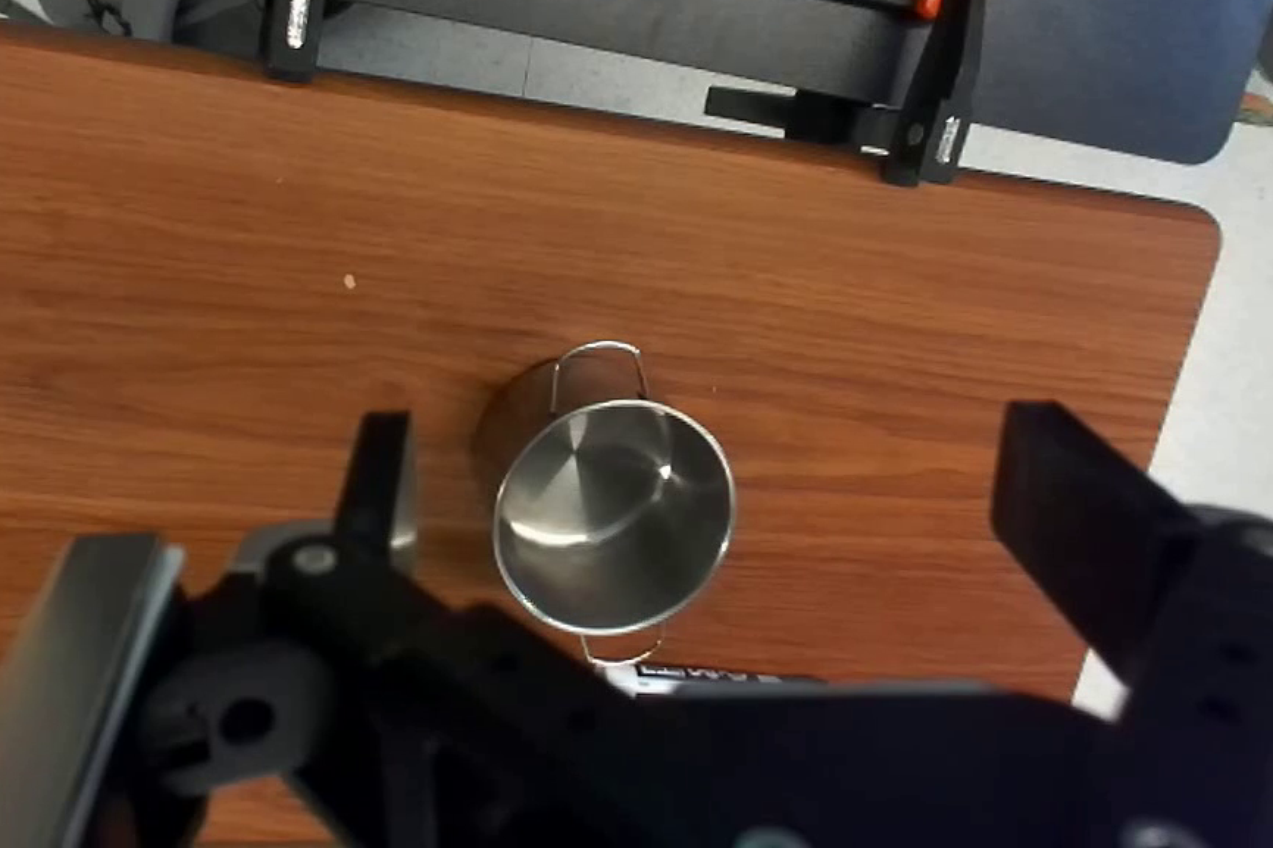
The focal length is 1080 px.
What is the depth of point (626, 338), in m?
0.470
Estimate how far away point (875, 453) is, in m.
0.509
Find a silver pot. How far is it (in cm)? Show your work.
Position in the image: (612, 522)
Opposite edges: (503, 390), (687, 602)
Span in the image = sqrt((687 - 503)**2 + (602 - 390)**2) = 281 px
True span ~ 11.5 cm
Distance = focal length * true span / span in the image = 1080 * 11.5 / 281 = 44.2 cm
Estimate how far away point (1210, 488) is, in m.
1.706
